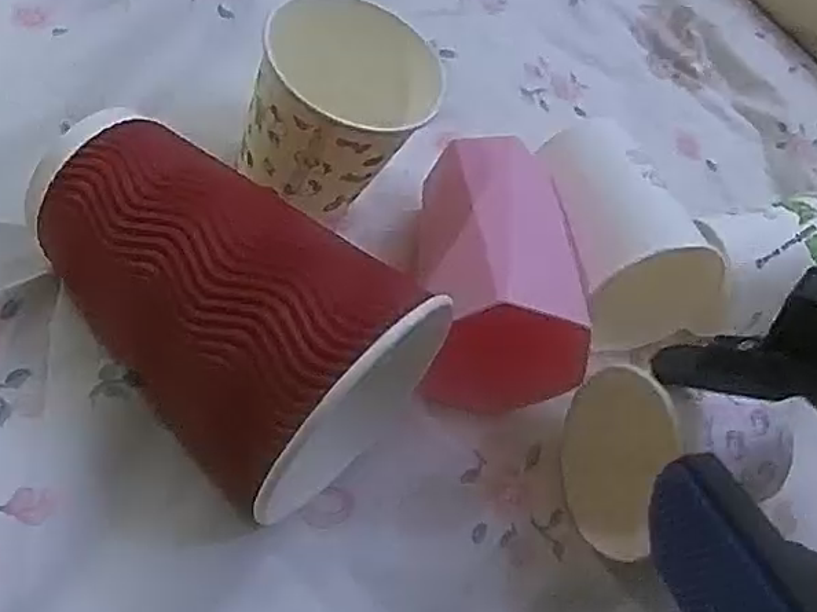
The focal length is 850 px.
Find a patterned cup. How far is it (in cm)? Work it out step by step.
Pixel: (350, 84)
Opposite edges: (263, 57), (400, 147)
Size in pixels = √((400 − 263)² + (147 − 57)²) = 164 px
Actual size ≈ 5.6 cm
Depth = focal length × actual size ÷ size in pixels = 850 × 5.6 ÷ 164 = 29.0 cm
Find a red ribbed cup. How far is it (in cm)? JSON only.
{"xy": [273, 345], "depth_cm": 21.6}
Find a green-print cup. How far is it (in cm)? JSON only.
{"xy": [801, 233], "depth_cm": 32.3}
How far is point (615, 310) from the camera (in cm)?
31.1
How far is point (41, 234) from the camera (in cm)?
26.6
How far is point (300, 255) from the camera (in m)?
0.232
